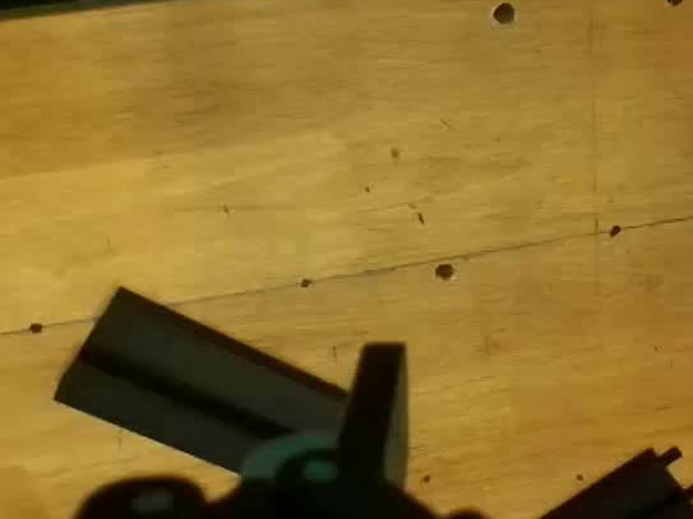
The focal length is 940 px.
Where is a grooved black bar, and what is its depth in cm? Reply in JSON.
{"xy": [165, 379], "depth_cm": 46.6}
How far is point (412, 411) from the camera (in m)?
0.507
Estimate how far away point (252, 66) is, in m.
0.408
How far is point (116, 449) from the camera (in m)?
0.484
